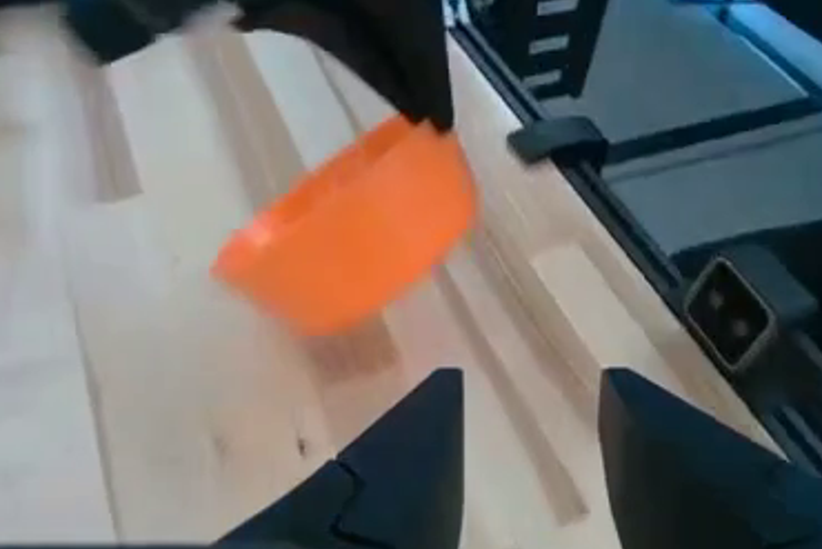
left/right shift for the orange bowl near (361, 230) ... left 5.0 cm
